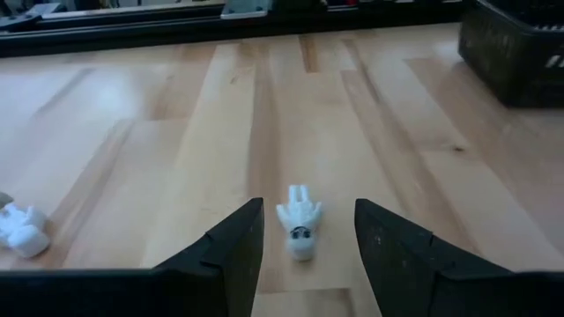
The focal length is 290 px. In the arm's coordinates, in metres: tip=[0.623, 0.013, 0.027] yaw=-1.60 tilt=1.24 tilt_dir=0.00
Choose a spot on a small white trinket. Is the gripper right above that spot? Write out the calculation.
Small white trinket: pixel (300, 224)
Going straight down, the gripper lands at: (311, 230)
Offset right in the picture ≈ -0.005 m
Offset up in the picture ≈ 0.004 m
Picture right, in the arm's axes = (cos(yaw), sin(yaw)) = (cos(-1.60), sin(-1.60)) = (-0.029, -1.000)
Picture up, in the arm's axes = (-sin(yaw), cos(yaw)) = (1.000, -0.029)
Move = offset right * picture right + offset up * picture up = -0.005 * (-0.029, -1.000) + 0.004 * (1.000, -0.029) = (0.004, 0.005) m
Target = tip + move = (0.623, 0.013) + (0.004, 0.005) = (0.627, 0.018) m
Length of the move = sqrt(0.004^2 + 0.005^2) = 0.006 m
Lined up (within 0.02 m)? 0.006 < 0.02, so yes
